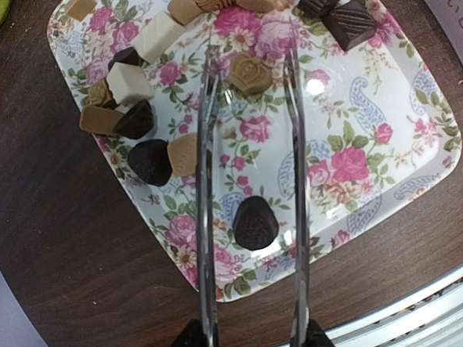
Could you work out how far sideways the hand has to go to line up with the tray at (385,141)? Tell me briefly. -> About 8.5 centimetres to the right, I think.
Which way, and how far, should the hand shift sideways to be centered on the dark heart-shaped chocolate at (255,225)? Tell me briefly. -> About 0.2 centimetres to the right, I think.
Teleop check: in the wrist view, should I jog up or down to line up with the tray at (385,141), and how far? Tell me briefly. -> A correction of 5.6 centimetres up.
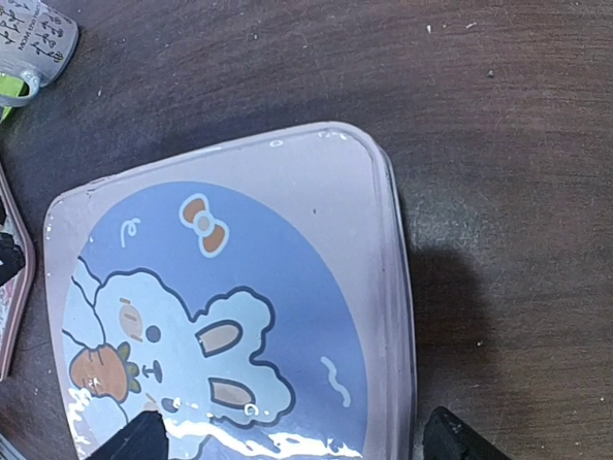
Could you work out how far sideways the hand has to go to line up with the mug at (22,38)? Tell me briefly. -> About 26.3 centimetres to the left, I think.
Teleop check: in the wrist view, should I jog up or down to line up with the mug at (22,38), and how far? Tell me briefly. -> A correction of 18.0 centimetres up.
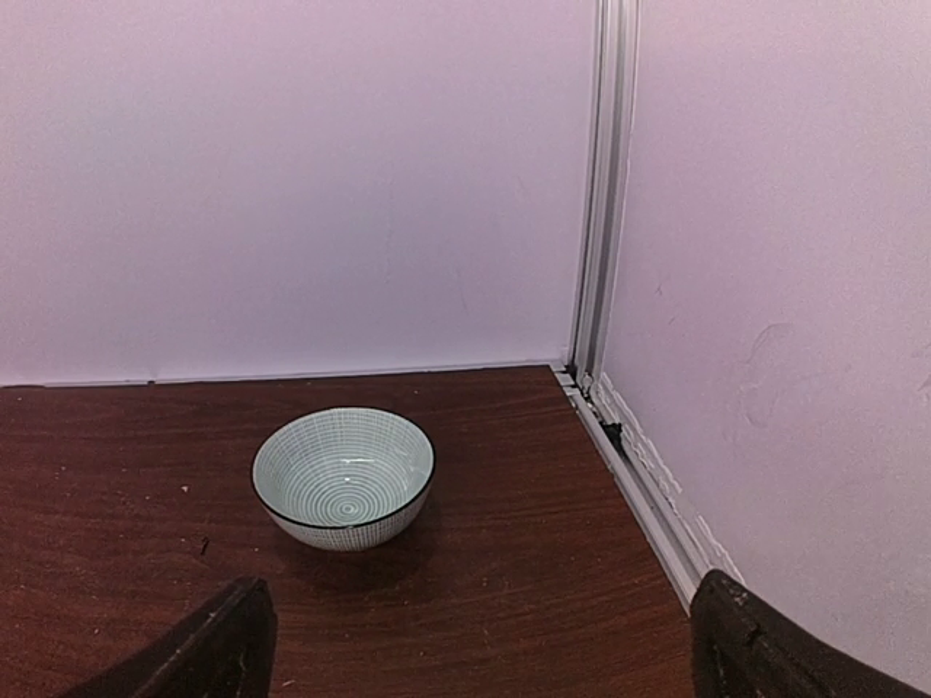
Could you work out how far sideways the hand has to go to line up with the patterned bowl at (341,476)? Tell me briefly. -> About 8.9 centimetres to the left, I think.
